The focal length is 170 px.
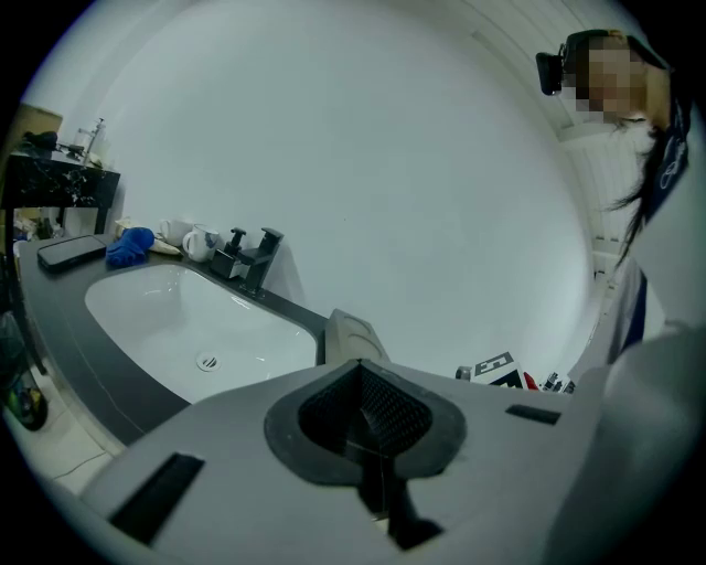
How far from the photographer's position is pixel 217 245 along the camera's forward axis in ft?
1.331

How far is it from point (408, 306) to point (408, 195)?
1.222ft

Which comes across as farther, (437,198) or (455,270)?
(455,270)

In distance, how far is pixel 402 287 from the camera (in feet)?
1.799

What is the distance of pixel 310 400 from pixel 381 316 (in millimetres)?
513

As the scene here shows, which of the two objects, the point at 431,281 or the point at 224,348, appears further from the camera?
the point at 431,281

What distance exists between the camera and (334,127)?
1.310 feet

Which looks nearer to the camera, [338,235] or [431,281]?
[338,235]

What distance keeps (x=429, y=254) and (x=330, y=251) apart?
1.097ft

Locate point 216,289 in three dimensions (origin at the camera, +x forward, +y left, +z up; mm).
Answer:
(350, 347, -22)

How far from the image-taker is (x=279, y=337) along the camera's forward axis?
386 mm

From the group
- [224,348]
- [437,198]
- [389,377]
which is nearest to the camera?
[389,377]

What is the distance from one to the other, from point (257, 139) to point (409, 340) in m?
0.860

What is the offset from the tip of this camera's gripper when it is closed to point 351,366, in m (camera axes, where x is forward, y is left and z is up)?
(-0.015, 0.010, 0.001)

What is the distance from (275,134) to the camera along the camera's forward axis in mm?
372

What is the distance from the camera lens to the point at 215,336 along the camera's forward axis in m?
0.333

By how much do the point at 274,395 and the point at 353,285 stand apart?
1.504 feet

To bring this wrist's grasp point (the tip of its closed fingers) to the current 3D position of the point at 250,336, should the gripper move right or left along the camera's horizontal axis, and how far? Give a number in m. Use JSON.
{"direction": "left", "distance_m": 0.265}

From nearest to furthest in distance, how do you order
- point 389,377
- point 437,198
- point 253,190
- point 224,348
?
point 389,377
point 224,348
point 253,190
point 437,198

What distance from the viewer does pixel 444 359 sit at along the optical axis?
670mm

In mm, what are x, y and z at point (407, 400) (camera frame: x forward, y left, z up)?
(63, -24, -53)

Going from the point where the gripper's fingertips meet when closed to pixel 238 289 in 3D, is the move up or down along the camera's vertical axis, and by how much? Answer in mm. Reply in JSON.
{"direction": "up", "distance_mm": 31}

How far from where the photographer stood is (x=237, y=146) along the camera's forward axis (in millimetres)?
357

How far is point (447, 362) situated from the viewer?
68.1 centimetres

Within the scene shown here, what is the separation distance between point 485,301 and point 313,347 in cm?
74.8

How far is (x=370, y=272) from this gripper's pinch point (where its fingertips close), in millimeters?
418

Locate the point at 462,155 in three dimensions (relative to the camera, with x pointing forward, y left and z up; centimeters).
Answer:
(47.8, -41.4, 48.3)
